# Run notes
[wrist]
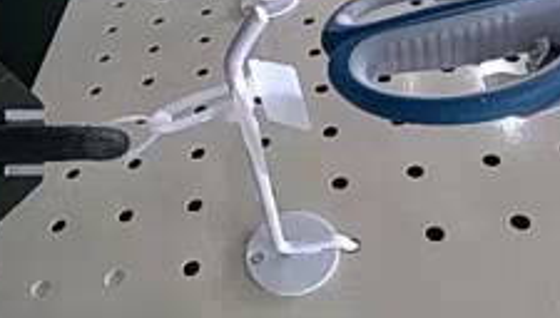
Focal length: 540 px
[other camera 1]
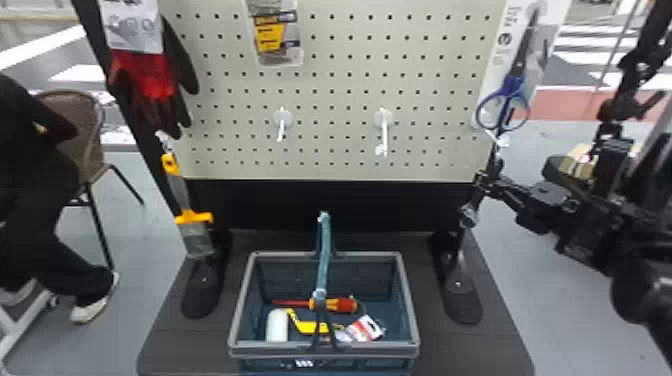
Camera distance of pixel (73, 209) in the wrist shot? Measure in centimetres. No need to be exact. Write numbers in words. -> twenty-three centimetres
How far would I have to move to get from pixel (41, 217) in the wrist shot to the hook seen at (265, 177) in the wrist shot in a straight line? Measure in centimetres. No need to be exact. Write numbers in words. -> eleven centimetres
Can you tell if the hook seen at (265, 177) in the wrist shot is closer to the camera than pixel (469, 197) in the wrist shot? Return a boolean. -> true
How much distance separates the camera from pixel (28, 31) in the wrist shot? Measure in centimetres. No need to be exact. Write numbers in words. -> fifty-five centimetres
